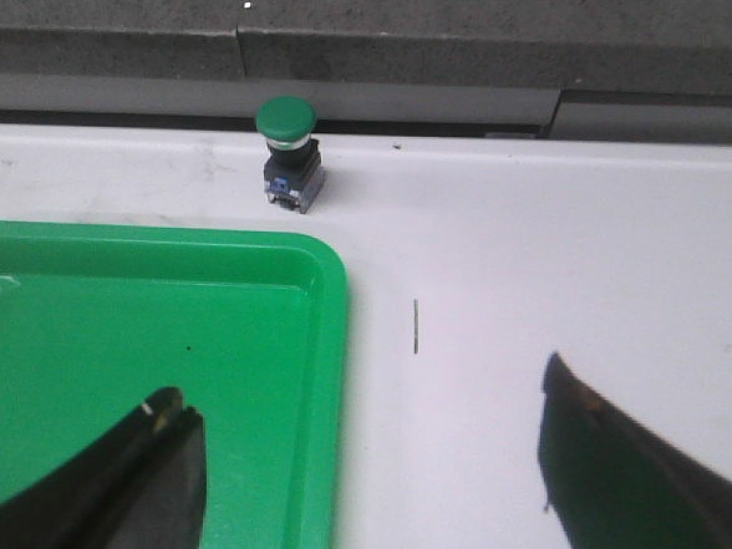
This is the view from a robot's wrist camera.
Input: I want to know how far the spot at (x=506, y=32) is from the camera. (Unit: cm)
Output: Roughly 39.2 cm.
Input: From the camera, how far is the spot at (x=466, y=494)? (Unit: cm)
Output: 32.5 cm.
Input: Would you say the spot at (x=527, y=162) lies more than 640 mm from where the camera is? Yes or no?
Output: no
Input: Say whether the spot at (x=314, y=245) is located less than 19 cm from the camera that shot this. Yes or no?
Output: no
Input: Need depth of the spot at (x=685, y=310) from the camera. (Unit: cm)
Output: The depth is 38.9 cm.
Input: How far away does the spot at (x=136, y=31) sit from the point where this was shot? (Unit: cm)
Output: The depth is 39.3 cm.
